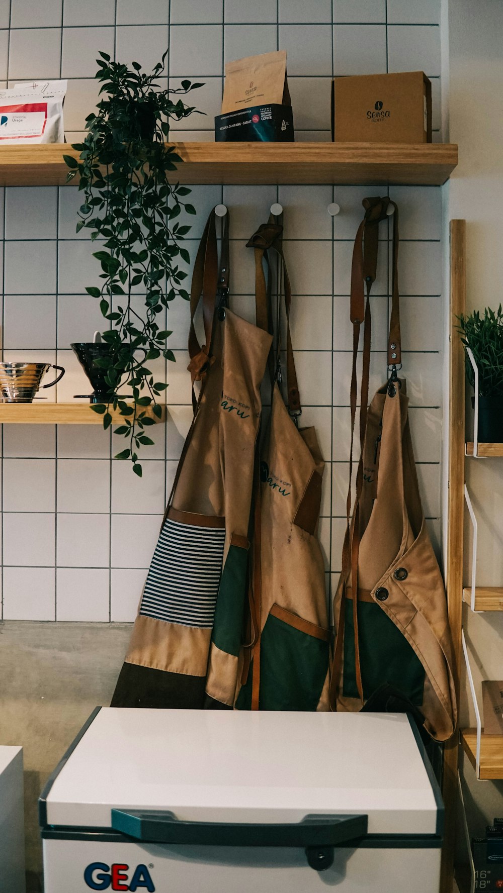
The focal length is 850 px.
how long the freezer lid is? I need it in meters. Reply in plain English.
Estimated 0.57 m.
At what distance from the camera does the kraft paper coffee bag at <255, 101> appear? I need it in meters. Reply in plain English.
I'd estimate 1.49 m.
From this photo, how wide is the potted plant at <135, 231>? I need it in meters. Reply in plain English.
Somewhere near 0.19 m.
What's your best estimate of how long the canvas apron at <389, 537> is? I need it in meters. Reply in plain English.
I make the canvas apron at <389, 537> about 1.00 m.
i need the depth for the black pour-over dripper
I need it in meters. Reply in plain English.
Roughly 1.51 m from the viewpoint.
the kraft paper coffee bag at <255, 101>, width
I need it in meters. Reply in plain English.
0.12 m or so.
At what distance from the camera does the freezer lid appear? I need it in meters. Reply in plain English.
Roughly 1.29 m from the viewpoint.
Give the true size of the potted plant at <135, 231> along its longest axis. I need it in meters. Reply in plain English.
0.70 m or so.
